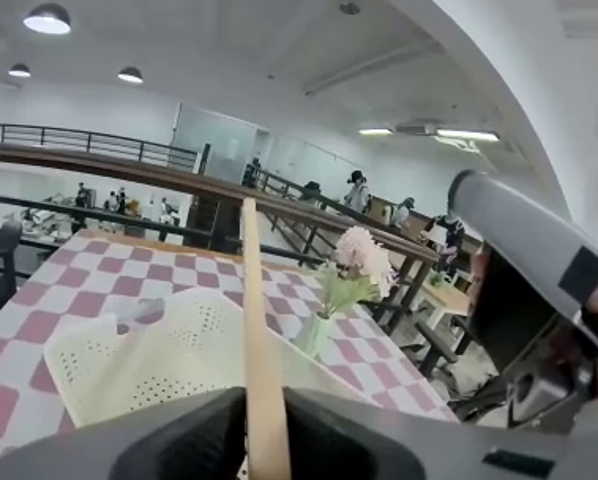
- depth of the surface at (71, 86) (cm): 368
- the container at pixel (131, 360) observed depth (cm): 27
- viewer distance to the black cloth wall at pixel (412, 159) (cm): not in view
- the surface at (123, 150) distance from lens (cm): 516
